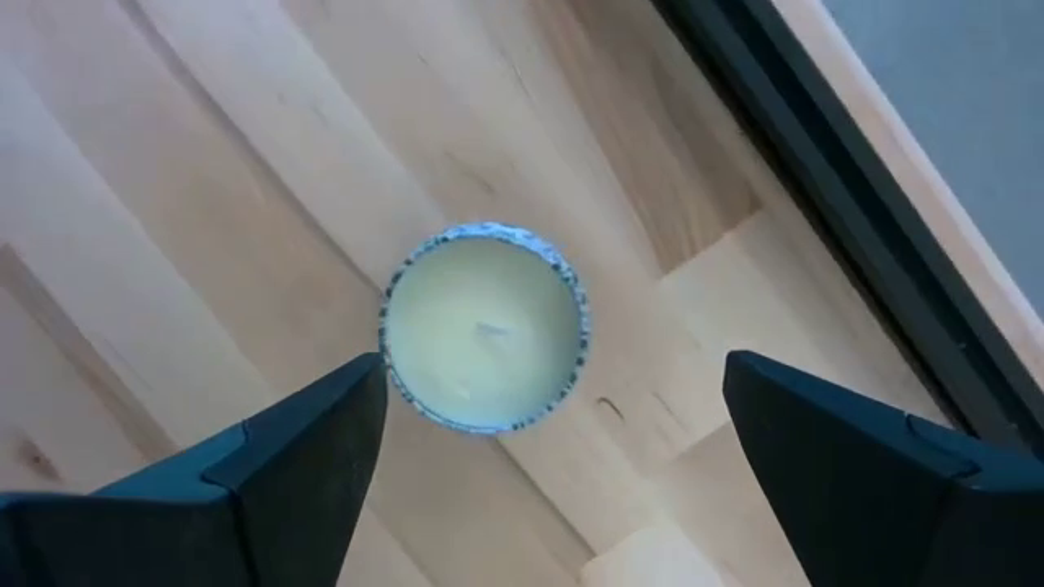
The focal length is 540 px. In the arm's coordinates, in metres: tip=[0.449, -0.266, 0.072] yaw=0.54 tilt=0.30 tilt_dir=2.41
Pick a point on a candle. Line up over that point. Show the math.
Candle: at (482, 328)
Spot straight below the gripper: (569, 347)
Offset right in the image ≈ -0.025 m
Offset up in the image ≈ 0.005 m
Image right, in the arm's axes = (cos(yaw), sin(yaw)) = (cos(0.54), sin(0.54)) = (0.858, 0.514)
Image up, in the arm's axes = (-sin(yaw), cos(yaw)) = (-0.514, 0.858)
Move = offset right * image right + offset up * image up = -0.025 * (0.858, 0.514) + 0.005 * (-0.514, 0.858) = (-0.024, -0.009) m
Goal = tip + move = (0.449, -0.266) + (-0.024, -0.009) = (0.425, -0.275) m
Length of the move = sqrt((-0.024)^2 + (-0.009)^2) = 0.026 m
Lined up before moving (within 0.02 m)? 0.026 >= 0.02, so no
